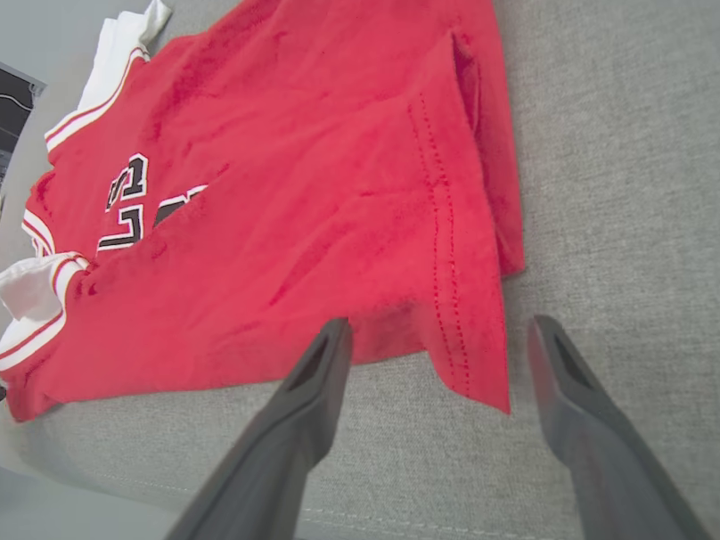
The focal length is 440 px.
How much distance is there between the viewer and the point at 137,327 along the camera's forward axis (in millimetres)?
255

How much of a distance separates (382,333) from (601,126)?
0.09 meters

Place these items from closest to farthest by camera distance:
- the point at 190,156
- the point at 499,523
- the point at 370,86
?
the point at 499,523
the point at 370,86
the point at 190,156

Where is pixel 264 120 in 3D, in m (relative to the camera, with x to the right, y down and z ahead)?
(-0.042, -0.068, 0.213)

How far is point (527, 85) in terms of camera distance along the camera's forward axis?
13.6 cm

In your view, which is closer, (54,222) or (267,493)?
(267,493)

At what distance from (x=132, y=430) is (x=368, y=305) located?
0.19 m

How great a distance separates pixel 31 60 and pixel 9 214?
2.033 ft

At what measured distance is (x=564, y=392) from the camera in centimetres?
7.6

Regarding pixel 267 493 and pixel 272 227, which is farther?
pixel 272 227

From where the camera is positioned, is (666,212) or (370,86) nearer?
(666,212)

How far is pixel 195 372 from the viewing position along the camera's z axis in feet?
0.72

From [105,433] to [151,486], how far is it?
2.28 inches

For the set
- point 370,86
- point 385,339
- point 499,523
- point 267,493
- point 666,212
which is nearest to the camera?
point 267,493

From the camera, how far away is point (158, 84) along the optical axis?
279 mm

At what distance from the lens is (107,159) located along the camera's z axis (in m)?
0.32

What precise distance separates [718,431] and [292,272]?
0.15 m

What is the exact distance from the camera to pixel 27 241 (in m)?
0.44

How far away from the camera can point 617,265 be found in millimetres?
109

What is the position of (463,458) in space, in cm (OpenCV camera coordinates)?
(3.3, 6.0, 13.3)

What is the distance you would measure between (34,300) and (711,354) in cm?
37.6

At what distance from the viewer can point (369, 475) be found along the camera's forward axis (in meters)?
0.16

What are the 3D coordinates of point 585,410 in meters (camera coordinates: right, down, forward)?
(0.039, 0.025, 0.071)
